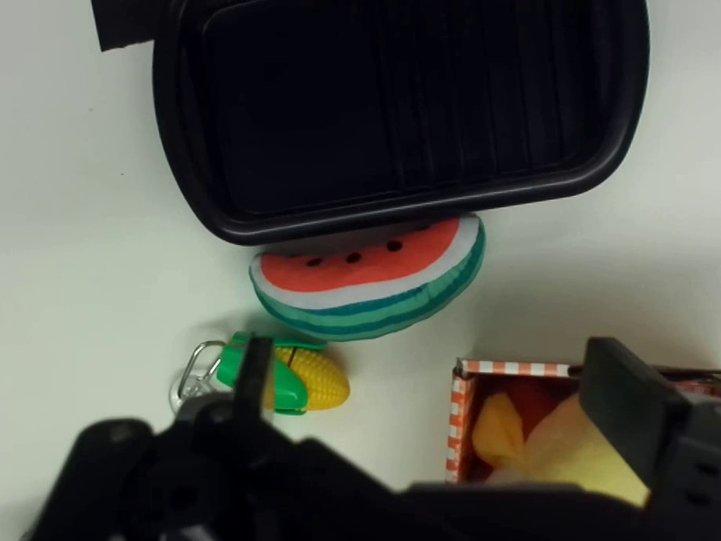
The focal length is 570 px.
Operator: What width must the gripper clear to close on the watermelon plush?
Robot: about 4.7 cm
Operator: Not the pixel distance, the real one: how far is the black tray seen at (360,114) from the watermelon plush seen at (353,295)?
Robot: about 11.1 cm
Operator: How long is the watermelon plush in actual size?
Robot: about 12.1 cm
